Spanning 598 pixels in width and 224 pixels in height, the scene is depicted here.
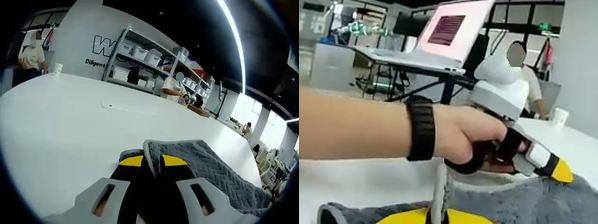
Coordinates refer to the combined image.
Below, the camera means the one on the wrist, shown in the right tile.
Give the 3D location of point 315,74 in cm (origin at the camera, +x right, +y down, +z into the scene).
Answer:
(-200.7, -56.6, 306.0)

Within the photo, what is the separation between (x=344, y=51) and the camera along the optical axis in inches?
124.15

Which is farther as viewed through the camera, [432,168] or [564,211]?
[432,168]

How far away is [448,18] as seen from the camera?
766mm

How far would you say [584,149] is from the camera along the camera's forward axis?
673 millimetres

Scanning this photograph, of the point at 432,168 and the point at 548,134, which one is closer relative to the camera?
the point at 432,168

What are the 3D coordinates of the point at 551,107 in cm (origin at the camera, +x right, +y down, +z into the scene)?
(109.7, -4.5, 230.8)

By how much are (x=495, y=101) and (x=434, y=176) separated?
124 millimetres

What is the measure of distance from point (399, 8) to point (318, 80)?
334.7 cm

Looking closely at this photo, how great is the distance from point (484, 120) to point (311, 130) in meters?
0.175

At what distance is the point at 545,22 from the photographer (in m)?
3.510

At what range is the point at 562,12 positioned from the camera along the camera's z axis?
3262 millimetres

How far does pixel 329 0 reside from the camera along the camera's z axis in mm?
4913

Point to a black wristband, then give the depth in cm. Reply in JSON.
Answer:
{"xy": [420, 128], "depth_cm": 22.1}

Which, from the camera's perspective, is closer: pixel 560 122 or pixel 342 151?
pixel 342 151

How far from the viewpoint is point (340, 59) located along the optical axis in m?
3.156

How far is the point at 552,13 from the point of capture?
340.1 cm

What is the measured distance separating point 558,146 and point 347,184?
59.5 cm
